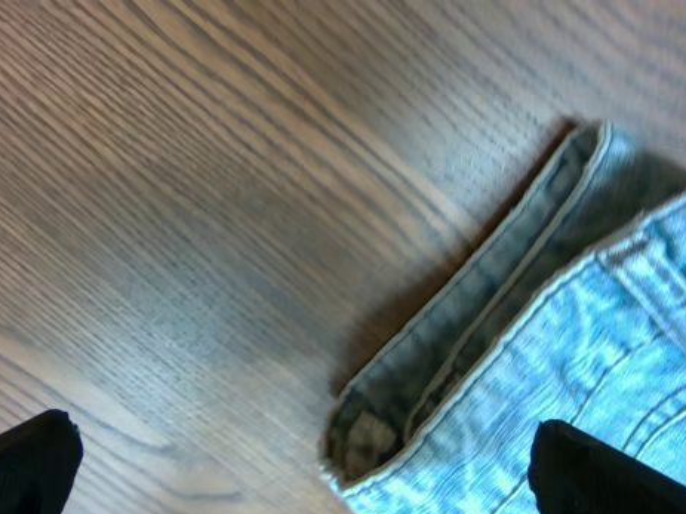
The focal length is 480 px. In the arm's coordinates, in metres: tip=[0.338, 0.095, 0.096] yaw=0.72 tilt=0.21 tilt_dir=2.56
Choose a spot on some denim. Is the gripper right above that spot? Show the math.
Denim: at (597, 326)
Going straight down, the gripper lands at: (318, 289)
Offset right in the picture ~ 0.086 m
Offset up in the picture ~ 0.004 m
Picture right, in the arm's axes = (cos(yaw), sin(yaw)) = (cos(0.72), sin(0.72)) = (0.752, 0.659)
Picture up, in the arm's axes = (-sin(yaw), cos(yaw)) = (-0.659, 0.752)
Move = offset right * picture right + offset up * picture up = 0.086 * (0.752, 0.659) + 0.004 * (-0.659, 0.752) = (0.062, 0.060) m
New position = tip + move = (0.338, 0.095) + (0.062, 0.060) = (0.400, 0.155) m
Length of the move = sqrt(0.062**2 + 0.060**2) = 0.086 m
Lined up (within 0.02 m)? 0.086 >= 0.02, so no
